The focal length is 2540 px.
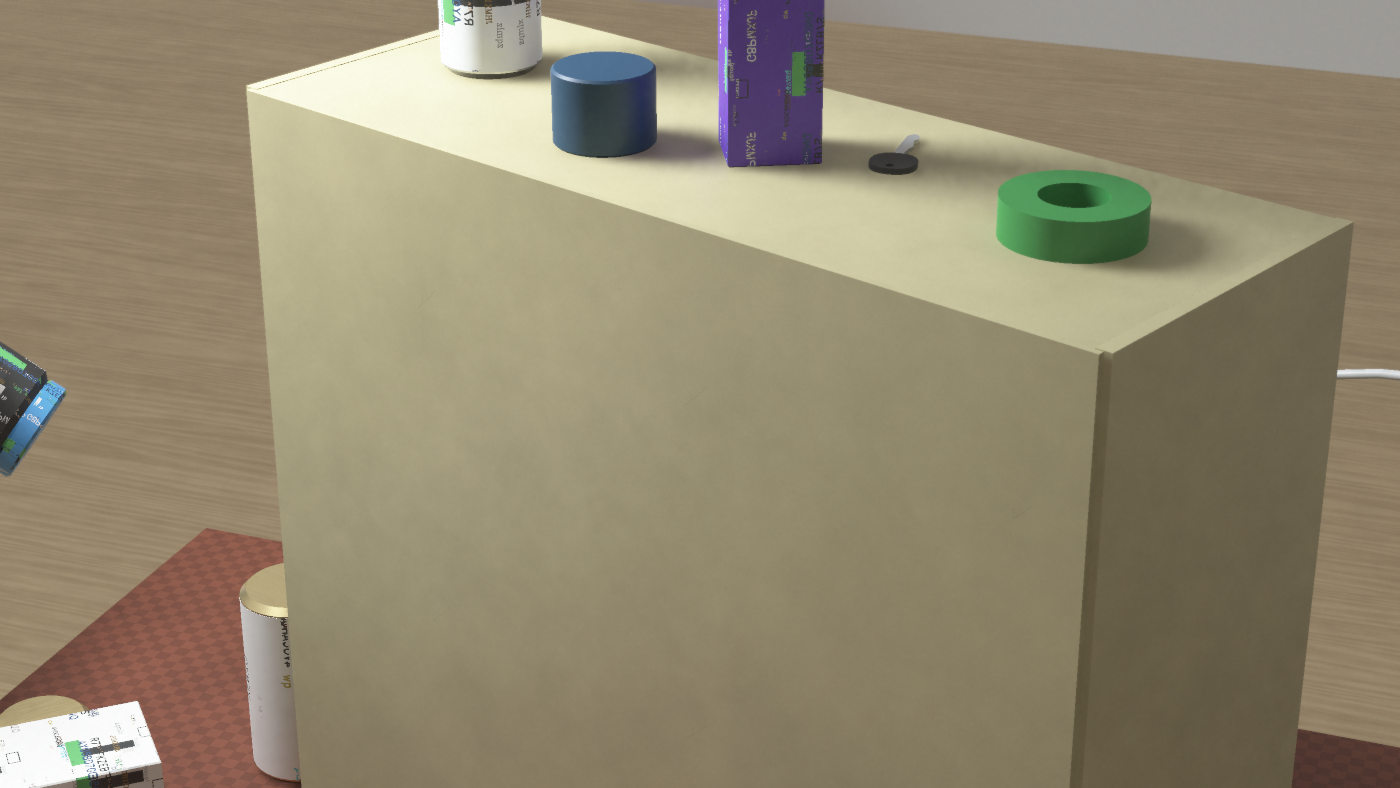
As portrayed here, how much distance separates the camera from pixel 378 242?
127.1 centimetres

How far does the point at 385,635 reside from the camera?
4.506 feet

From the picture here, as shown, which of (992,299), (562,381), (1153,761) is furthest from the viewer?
(562,381)

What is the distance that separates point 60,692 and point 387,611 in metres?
0.380

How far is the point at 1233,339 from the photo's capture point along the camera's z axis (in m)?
1.067

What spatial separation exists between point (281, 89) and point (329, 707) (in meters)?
0.356

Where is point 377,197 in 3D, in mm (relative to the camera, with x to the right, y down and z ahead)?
(-160, -97, 1260)

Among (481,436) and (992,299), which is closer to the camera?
(992,299)

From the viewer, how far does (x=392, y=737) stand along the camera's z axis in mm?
1400

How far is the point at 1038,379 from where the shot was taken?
3.334 feet

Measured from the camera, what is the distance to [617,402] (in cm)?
118.9

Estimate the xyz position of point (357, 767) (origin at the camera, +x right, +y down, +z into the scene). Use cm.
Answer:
(-19.3, 21.0, 143.2)

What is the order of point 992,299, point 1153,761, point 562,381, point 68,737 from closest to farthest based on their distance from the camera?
point 992,299 < point 1153,761 < point 562,381 < point 68,737

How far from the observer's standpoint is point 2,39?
5.978 meters

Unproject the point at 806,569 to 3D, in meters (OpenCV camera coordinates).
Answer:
(0.048, 0.079, 1.139)

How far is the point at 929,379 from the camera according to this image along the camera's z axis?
1055 millimetres

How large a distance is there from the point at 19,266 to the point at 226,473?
1.007 m

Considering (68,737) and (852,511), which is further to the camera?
(68,737)

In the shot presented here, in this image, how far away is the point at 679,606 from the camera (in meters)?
1.205

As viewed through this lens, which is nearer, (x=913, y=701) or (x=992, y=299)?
(x=992, y=299)

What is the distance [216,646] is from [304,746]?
0.257m

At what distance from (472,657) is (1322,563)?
248.4cm

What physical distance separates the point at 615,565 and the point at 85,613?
2.397m
